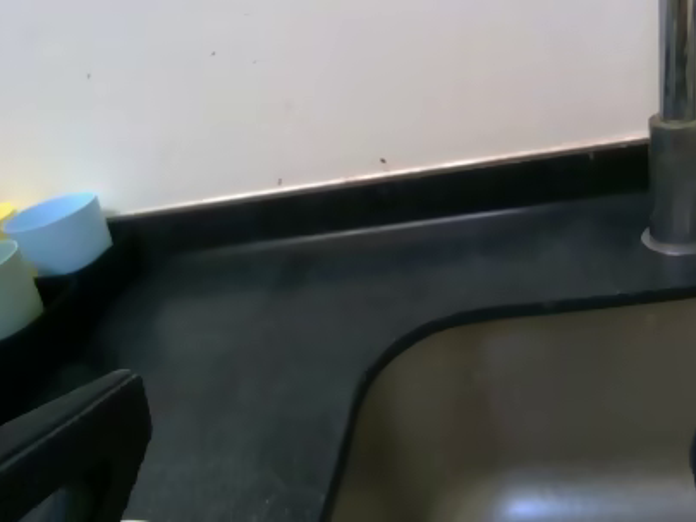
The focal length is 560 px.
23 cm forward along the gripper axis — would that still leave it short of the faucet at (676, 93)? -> yes
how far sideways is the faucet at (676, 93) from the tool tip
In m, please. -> right 0.162 m
